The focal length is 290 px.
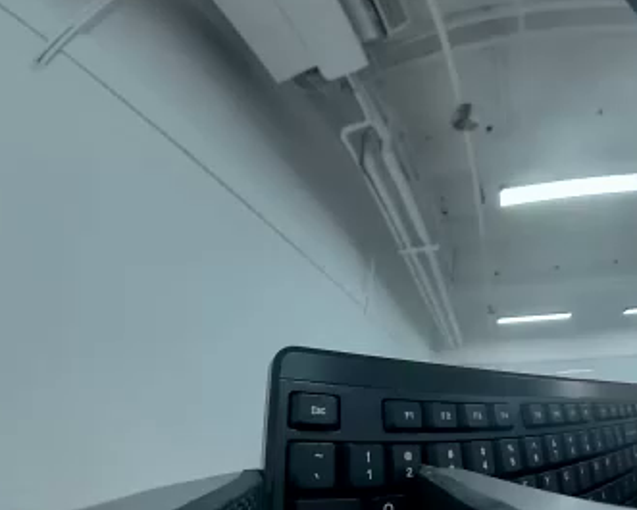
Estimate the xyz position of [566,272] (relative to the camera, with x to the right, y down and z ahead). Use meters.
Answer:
(3.993, 0.073, 3.867)

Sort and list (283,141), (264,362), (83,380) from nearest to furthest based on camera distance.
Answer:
(83,380) < (264,362) < (283,141)

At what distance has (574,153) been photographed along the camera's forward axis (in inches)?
90.43

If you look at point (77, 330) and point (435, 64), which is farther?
point (435, 64)

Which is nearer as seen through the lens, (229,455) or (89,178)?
(89,178)

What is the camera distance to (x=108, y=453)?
65.7cm

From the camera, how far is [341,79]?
1.684 metres

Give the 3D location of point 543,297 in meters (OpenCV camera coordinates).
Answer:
(4.046, 0.573, 4.412)

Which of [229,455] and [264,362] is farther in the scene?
[264,362]

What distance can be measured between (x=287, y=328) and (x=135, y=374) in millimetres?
876

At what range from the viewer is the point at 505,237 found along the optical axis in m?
3.663

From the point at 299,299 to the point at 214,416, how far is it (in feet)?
2.811

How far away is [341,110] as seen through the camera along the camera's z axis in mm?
2251

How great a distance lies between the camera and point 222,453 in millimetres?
1004

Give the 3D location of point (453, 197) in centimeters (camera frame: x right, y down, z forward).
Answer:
(160.0, -74.4, 338.6)

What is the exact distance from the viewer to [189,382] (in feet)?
3.248

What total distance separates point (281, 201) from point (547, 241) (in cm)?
378.2

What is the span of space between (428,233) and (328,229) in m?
0.954

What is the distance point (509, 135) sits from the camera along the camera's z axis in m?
2.411

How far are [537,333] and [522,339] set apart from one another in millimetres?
325

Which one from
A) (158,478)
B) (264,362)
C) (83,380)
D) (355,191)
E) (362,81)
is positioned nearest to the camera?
(83,380)

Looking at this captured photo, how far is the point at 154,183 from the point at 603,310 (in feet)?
21.642

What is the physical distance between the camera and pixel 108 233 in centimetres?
87.3
